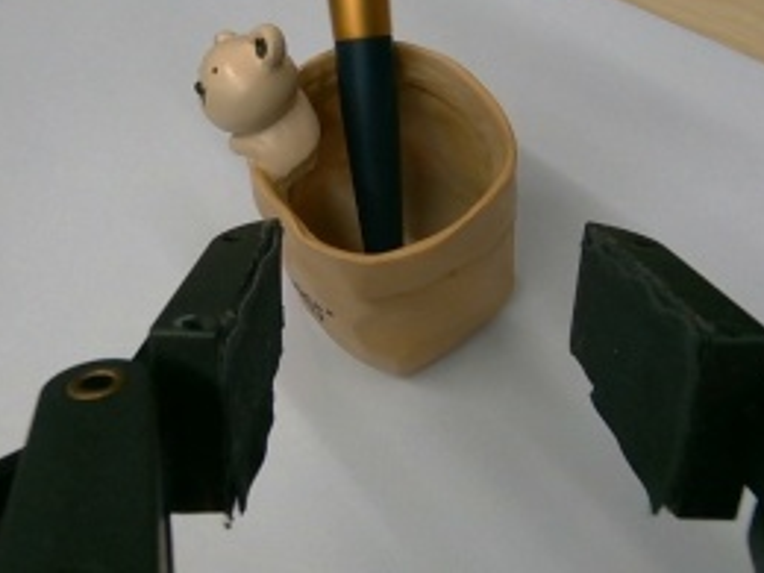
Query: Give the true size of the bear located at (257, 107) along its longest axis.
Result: 1.5 in
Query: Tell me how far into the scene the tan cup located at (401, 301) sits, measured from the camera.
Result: 6.6 in
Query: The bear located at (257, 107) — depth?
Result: 6.3 in
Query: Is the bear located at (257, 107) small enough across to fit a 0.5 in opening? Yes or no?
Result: no
